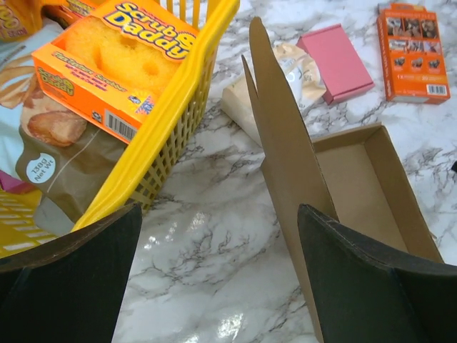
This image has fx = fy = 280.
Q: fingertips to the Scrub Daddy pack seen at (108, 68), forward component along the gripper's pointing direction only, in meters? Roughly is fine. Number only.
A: 0.14
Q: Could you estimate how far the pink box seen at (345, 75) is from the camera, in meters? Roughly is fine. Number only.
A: 0.46
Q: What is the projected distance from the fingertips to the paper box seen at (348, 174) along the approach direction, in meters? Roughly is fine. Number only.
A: 0.21
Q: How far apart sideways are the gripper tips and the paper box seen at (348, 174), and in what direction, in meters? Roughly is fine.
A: right 0.20
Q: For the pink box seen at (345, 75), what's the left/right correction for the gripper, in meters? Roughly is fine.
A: right 0.20
